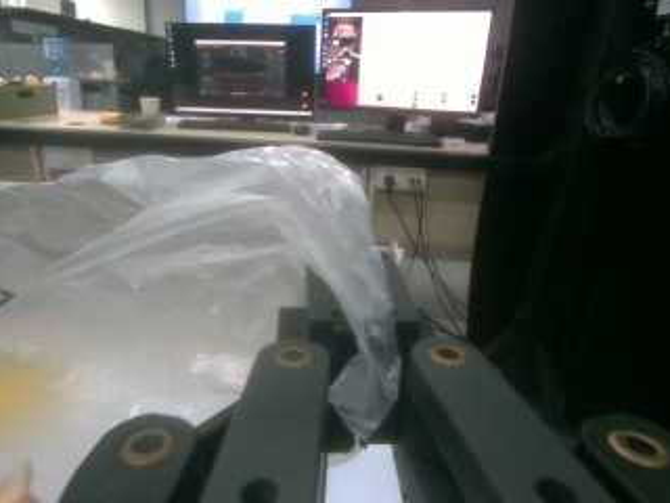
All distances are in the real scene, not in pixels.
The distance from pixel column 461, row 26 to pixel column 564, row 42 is 0.61 m.
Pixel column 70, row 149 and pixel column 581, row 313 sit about 1.68 m from each other.
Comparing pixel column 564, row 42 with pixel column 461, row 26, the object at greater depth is pixel column 461, row 26.
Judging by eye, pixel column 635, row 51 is 0.98 m from the camera.
